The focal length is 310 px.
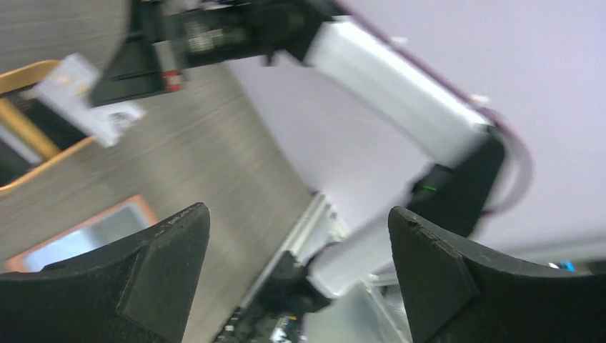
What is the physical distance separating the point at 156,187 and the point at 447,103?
41.1cm

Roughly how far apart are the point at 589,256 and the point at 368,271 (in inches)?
18.86

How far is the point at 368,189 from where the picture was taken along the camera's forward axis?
2.418ft

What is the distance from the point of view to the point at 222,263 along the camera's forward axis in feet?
1.688

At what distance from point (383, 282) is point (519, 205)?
384 mm

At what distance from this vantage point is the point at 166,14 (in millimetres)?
293

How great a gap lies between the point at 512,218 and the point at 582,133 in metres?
0.199

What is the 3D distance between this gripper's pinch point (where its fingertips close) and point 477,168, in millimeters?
206

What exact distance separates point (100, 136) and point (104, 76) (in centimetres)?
6.6

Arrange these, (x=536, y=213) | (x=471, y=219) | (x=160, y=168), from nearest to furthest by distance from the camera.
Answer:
1. (x=471, y=219)
2. (x=160, y=168)
3. (x=536, y=213)

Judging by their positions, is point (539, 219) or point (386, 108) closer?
point (386, 108)

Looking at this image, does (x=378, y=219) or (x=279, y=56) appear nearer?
(x=378, y=219)

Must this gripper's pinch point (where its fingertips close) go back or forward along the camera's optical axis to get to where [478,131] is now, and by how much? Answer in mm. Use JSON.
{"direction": "forward", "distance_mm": 125}

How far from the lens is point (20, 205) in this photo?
0.340 metres

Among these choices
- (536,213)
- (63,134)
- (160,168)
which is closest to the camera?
(63,134)

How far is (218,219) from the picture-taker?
535 mm

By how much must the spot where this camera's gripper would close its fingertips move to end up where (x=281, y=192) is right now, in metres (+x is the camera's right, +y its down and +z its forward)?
(-0.044, 0.024, 0.536)

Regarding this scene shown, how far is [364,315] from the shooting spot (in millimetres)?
774

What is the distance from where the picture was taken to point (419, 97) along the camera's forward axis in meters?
0.286

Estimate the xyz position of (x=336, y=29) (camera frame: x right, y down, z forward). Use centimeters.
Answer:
(3.1, -13.3, 28.5)

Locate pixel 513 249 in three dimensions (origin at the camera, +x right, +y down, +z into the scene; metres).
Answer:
(0.453, 0.164, 0.657)

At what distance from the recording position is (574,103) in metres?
0.492

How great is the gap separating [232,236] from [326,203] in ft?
1.054

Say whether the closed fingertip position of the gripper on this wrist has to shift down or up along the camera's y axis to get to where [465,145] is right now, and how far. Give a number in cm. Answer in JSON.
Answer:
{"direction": "up", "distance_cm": 4.4}

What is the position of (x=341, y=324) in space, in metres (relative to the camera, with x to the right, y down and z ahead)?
(0.089, 0.342, 0.696)

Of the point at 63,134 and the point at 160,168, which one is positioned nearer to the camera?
the point at 63,134

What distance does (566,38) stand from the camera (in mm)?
457
